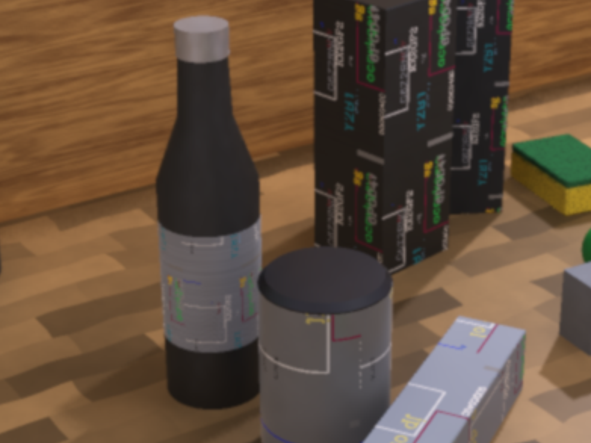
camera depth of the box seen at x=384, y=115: 94.4 centimeters
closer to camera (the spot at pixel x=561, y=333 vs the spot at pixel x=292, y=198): The spot at pixel x=561, y=333
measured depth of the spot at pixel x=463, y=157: 107.3 centimeters
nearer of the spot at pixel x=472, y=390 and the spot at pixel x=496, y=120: The spot at pixel x=472, y=390
